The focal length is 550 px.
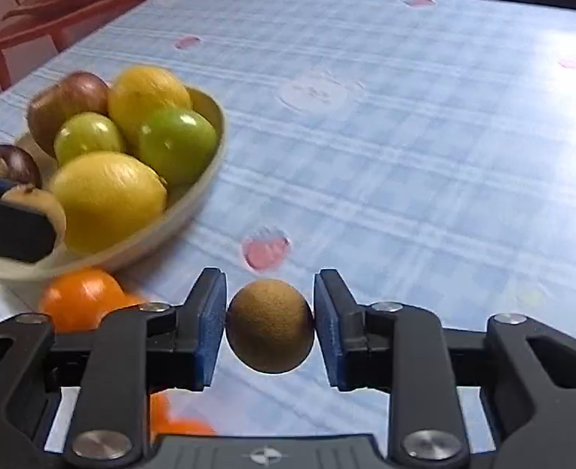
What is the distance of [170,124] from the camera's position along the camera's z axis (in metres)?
0.316

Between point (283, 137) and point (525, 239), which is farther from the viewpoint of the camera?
point (283, 137)

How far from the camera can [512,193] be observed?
28.3 cm

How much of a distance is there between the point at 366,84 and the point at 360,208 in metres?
0.131

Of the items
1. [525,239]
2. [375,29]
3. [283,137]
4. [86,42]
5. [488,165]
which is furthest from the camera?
[86,42]

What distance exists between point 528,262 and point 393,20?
0.292 metres

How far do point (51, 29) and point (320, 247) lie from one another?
85.2 cm

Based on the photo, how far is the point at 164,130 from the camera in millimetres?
315

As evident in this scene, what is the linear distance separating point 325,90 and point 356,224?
5.73 inches

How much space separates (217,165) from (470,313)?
16.0 centimetres

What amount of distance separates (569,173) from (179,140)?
0.221 m

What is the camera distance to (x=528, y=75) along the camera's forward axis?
0.363 m

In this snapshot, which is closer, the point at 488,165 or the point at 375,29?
the point at 488,165

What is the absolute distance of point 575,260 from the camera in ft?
0.789

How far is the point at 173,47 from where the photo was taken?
1.723 feet

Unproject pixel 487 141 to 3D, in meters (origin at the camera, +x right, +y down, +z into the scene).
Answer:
(0.119, -0.052, 0.320)

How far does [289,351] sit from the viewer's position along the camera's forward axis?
0.440 ft

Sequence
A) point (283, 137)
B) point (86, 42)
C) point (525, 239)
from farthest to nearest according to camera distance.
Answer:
point (86, 42) > point (283, 137) > point (525, 239)

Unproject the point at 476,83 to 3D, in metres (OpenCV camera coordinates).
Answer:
(0.132, -0.101, 0.369)

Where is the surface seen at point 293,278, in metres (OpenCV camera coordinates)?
(0.003, 0.021, 0.276)

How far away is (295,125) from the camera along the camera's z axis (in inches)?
14.77

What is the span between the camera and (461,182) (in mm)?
298

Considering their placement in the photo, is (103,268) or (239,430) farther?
(103,268)
